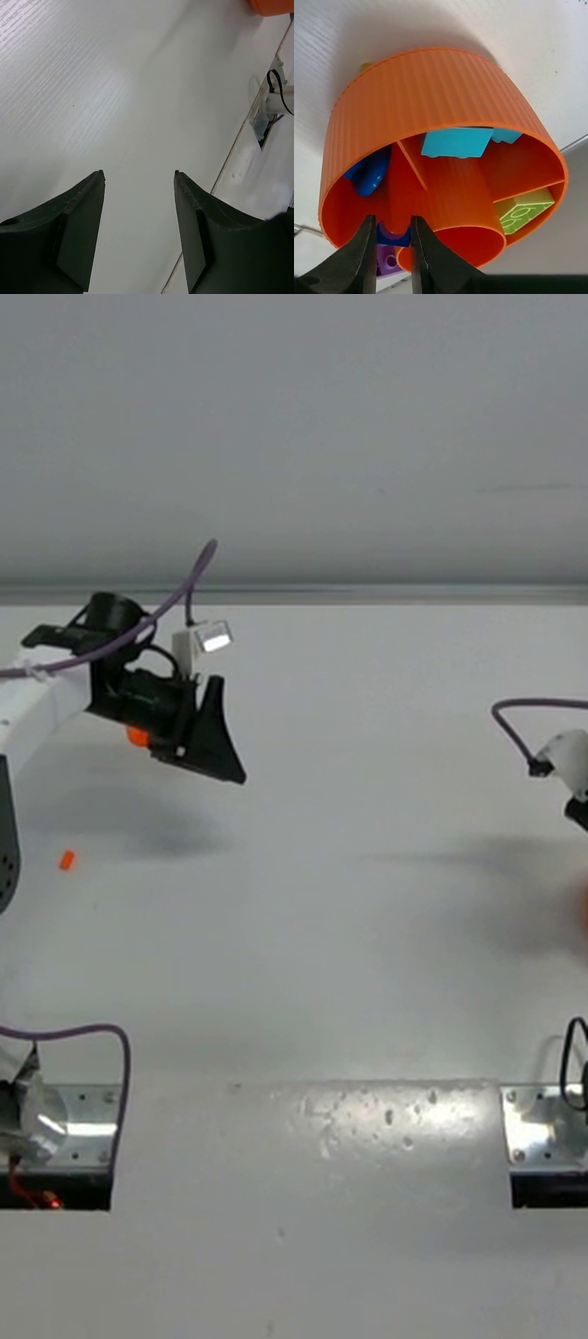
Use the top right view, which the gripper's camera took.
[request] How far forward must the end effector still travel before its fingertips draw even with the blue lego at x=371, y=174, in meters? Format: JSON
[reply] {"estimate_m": 0.051}
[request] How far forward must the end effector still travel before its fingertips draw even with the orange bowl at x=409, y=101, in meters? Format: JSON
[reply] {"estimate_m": 0.041}
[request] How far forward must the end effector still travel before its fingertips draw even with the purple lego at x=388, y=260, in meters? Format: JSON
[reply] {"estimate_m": 0.011}
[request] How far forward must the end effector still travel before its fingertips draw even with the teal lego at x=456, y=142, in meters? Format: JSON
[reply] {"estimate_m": 0.025}
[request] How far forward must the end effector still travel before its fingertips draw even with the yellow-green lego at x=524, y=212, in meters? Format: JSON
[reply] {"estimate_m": 0.030}
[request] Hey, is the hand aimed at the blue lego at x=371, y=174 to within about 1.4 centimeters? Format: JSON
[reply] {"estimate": false}
